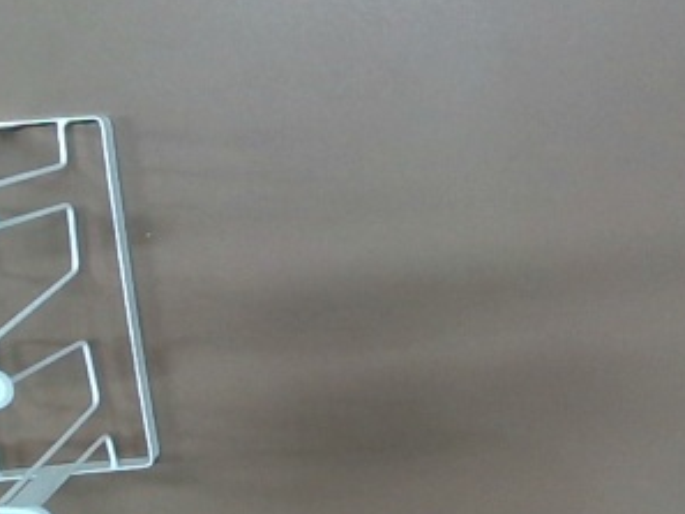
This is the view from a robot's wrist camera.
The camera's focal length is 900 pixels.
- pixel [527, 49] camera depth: 52.5 centimetres
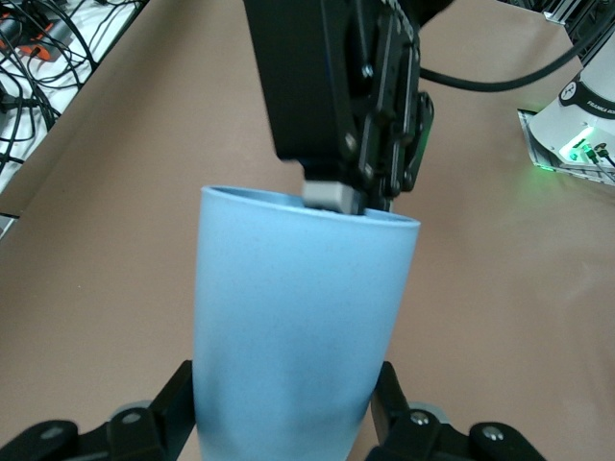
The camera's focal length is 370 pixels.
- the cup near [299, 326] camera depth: 10.5 centimetres
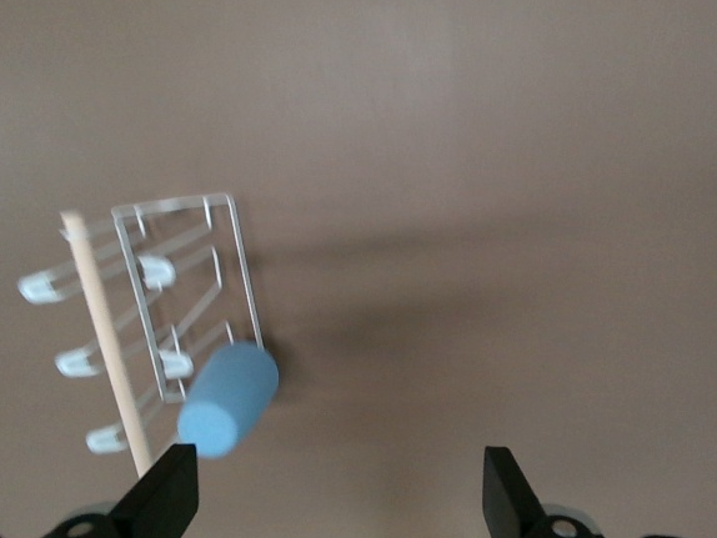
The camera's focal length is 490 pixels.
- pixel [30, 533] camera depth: 66.0 centimetres
